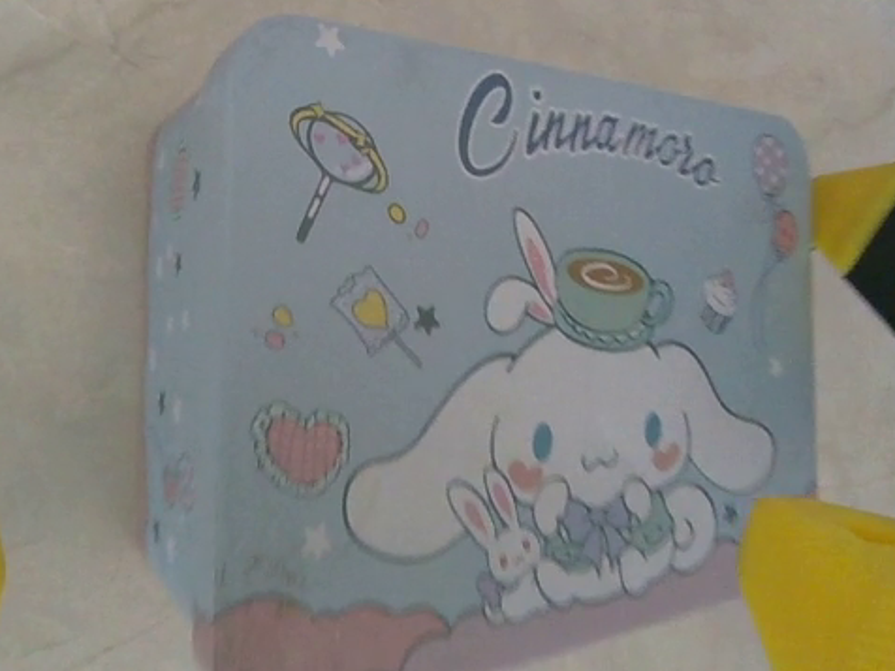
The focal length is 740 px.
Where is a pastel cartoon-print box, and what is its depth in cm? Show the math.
Position in the image: (480, 350)
Endpoints: (480, 55), (480, 670)
Size in the image = 670 - 55 = 615 px
Actual size ≈ 12.6 cm
Depth = focal length * actual size / size in the image = 740 * 12.6 / 615 = 15.2 cm
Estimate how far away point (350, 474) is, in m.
0.14
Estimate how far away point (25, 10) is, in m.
0.18
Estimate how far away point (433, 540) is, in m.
0.14
